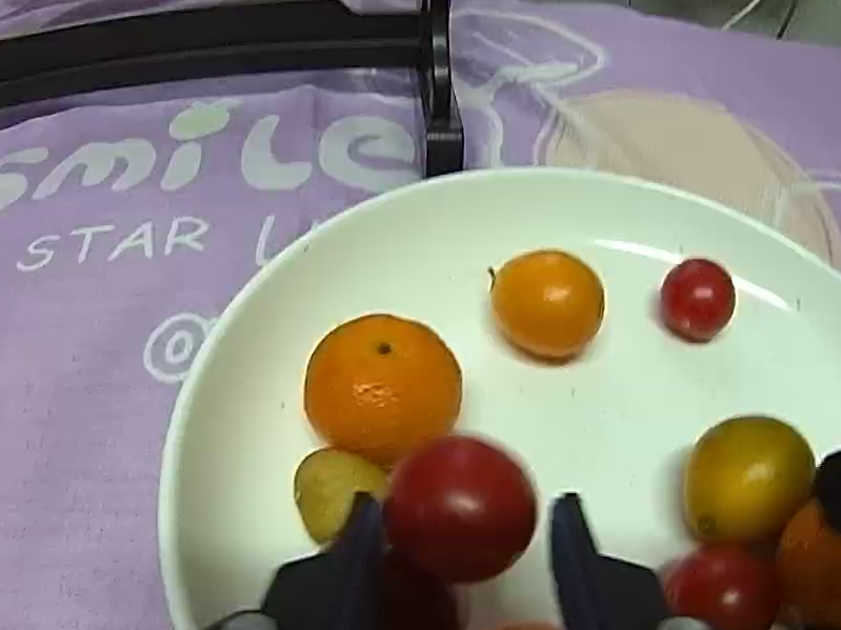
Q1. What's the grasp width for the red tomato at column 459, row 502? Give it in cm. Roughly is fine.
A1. 3 centimeters wide.

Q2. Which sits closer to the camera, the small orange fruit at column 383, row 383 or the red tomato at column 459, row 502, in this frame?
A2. The red tomato, I think.

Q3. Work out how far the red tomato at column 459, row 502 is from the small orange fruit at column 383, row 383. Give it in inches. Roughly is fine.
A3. roughly 3 inches

